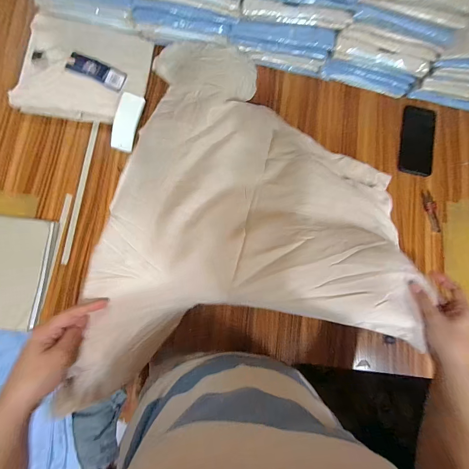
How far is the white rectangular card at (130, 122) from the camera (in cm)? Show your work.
Edge pixels: (134, 94), (118, 150)
Physical size across the line of sight ≈ 12.5 cm
Size in the image = √((134 - 118)² + (150 - 94)²) = 58 px
Focal length ≈ 280 px
Distance = focal length × physical size / size in the image = 280 × 12.5 / 58 = 60.3 cm
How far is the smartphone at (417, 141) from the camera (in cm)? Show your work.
Edge pixels: (420, 107), (413, 175)
Physical size across the line of sight ≈ 16.4 cm
Size in the image = √((420 - 413)² + (175 - 107)²) = 68 px
Distance = focal length × physical size / size in the image = 280 × 16.4 / 68 = 67.5 cm
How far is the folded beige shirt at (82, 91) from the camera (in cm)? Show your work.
Edge pixels: (22, 62), (146, 91)
Physical size across the line of sight ≈ 27.4 cm
Size in the image = √((146 - 22)² + (91 - 62)²) = 127 px
Distance = focal length × physical size / size in the image = 280 × 27.4 / 127 = 60.4 cm
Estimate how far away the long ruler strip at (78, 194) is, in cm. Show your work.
Edge pixels: (95, 122), (63, 265)
Physical size across the line of sight ≈ 31.3 cm
Size in the image = √((95 - 63)² + (265 - 122)²) = 147 px
Distance = focal length × physical size / size in the image = 280 × 31.3 / 147 = 59.6 cm
